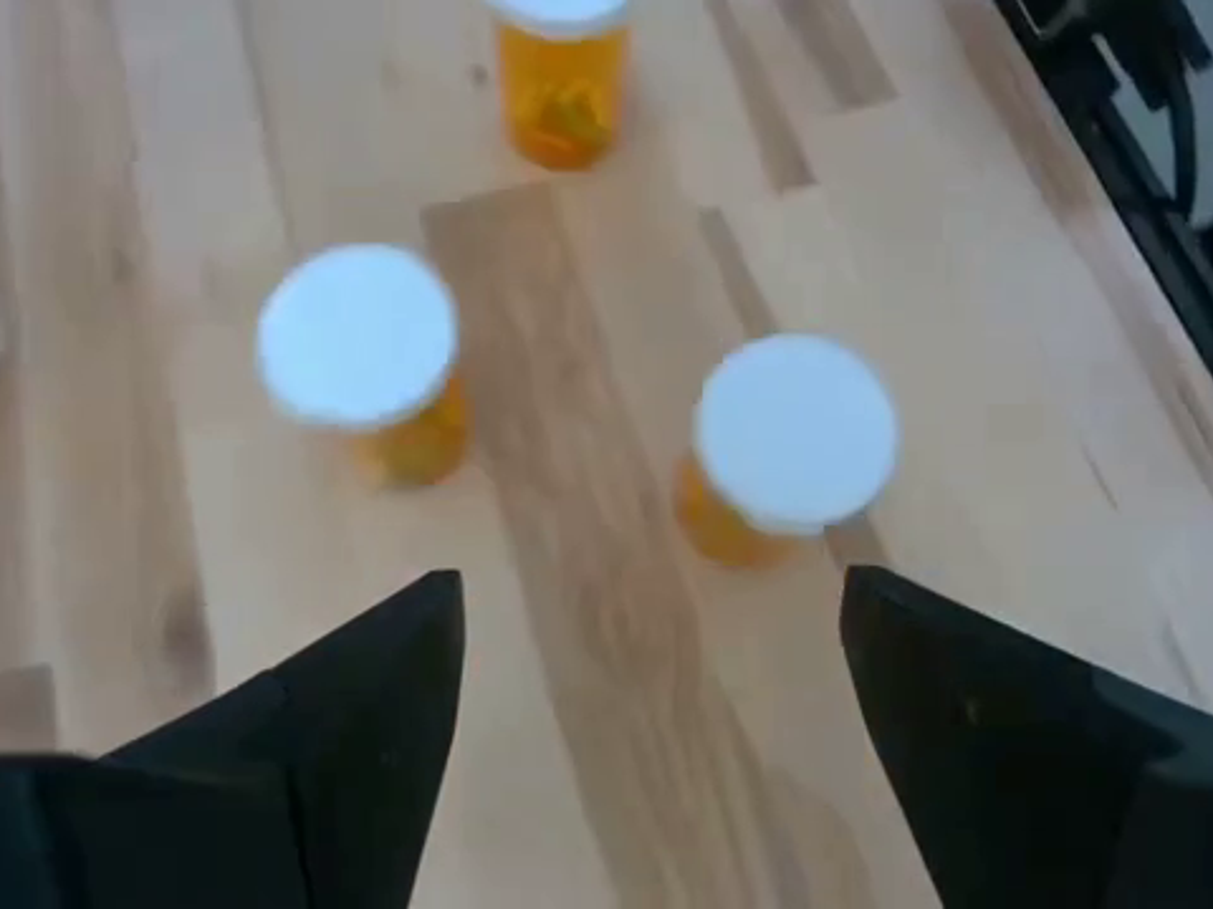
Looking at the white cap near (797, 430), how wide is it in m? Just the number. 0.045
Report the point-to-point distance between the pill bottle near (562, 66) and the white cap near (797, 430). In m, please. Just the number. 0.131
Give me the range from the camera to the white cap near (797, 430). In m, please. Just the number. 0.183
